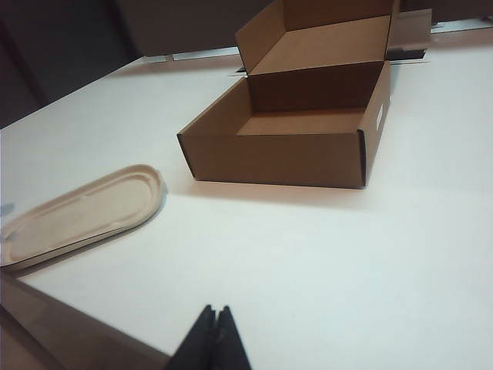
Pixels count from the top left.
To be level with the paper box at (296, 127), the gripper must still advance 38.9 cm.
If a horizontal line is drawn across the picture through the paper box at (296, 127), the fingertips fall below it.
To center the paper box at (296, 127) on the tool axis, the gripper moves 6.4 cm to the right and 10.4 cm down.
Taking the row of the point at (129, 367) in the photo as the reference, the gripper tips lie above it.
